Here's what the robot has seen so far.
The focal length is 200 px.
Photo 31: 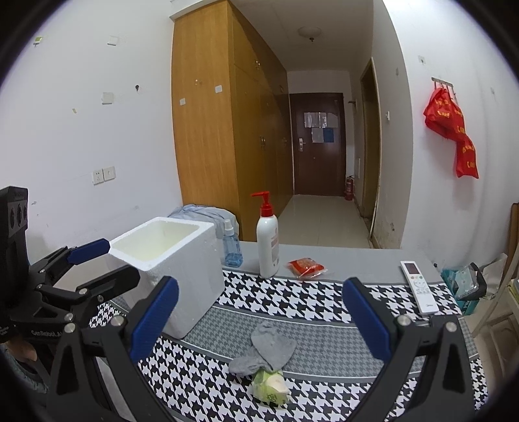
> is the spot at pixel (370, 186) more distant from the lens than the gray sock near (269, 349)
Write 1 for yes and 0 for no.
1
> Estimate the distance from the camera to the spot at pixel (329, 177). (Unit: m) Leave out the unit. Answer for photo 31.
3.62
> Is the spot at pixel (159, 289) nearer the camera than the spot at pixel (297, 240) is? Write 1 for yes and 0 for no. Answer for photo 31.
1
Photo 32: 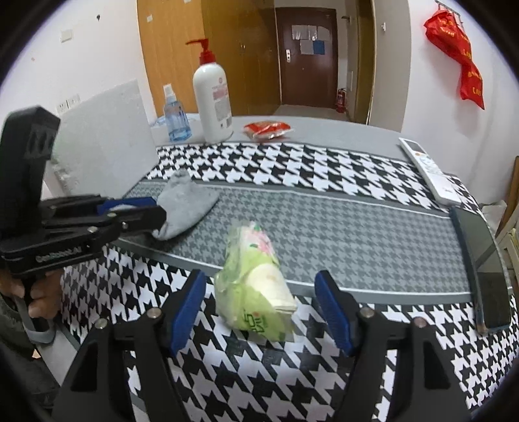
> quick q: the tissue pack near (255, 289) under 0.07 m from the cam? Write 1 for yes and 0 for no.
0
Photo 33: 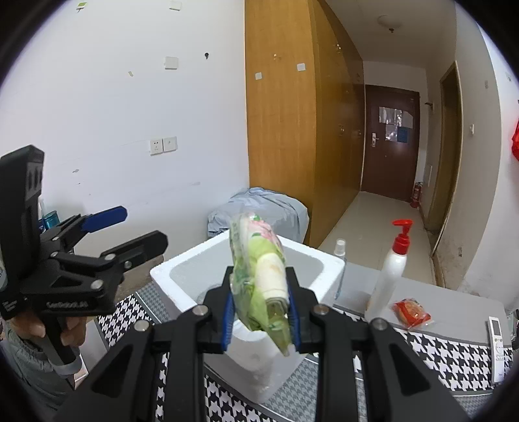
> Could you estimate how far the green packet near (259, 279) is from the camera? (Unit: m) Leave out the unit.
0.09
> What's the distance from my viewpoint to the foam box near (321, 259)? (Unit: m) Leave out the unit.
0.23
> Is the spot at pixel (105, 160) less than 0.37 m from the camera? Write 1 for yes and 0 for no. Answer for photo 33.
0
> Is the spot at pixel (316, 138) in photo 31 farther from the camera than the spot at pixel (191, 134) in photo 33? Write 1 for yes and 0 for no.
1
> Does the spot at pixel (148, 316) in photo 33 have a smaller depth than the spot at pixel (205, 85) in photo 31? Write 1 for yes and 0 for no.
1
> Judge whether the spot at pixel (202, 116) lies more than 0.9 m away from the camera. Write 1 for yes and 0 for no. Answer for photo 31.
1
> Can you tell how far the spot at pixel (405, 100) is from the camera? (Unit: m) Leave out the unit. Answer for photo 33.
2.23
